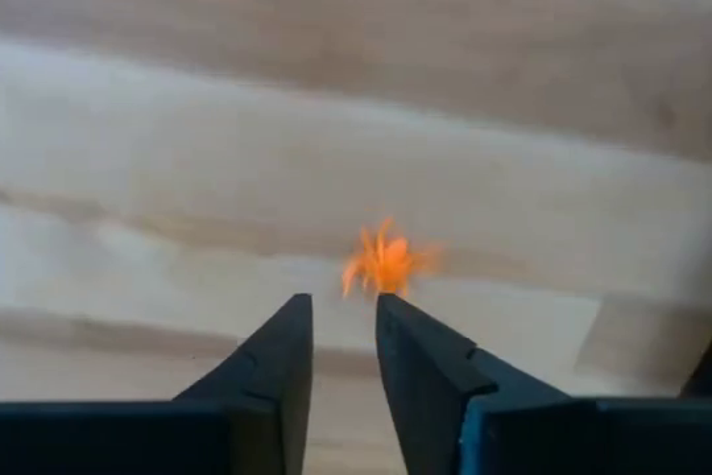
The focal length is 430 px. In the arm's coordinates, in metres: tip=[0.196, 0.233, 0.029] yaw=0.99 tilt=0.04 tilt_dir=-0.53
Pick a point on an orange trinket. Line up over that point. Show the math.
Orange trinket: at (388, 263)
Where the gripper would land: (338, 243)
Gap right in the picture ≈ 0.018 m
Gap up in the picture ≈ -0.007 m
Picture right, in the arm's axes = (cos(yaw), sin(yaw)) = (cos(0.99), sin(0.99)) = (0.549, 0.836)
Picture up, in the arm's axes = (-sin(yaw), cos(yaw)) = (-0.836, 0.549)
Move = gap right * picture right + gap up * picture up = 0.018 * (0.549, 0.836) + (-0.007) * (-0.836, 0.549) = (0.016, 0.011) m
New position = tip + move = (0.196, 0.233) + (0.016, 0.011) = (0.212, 0.244) m
Distance to move = sqrt(0.016^2 + 0.011^2) = 0.019 m
Lined up before the move (within 0.02 m)? 0.019 < 0.02, so yes
